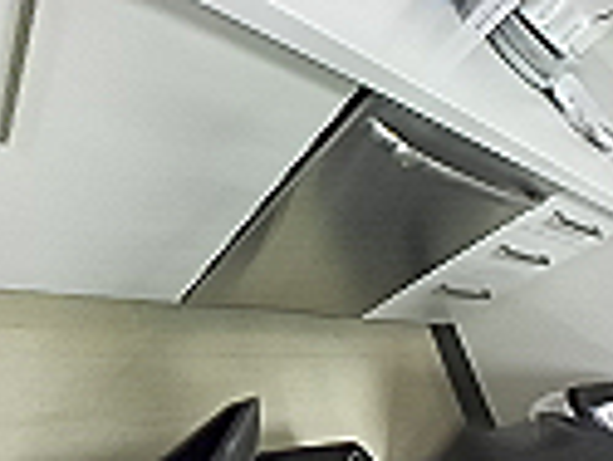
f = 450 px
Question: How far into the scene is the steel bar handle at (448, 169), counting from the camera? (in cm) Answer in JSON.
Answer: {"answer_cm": 78.5}

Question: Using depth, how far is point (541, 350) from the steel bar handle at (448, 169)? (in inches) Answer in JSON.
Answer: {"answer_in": 39.4}

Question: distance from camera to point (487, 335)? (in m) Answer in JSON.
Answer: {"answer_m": 1.616}

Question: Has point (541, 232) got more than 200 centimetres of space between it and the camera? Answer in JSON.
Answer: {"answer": false}

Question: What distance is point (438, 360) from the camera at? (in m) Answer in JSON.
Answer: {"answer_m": 1.749}

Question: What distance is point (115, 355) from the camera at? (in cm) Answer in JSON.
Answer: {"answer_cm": 107.2}

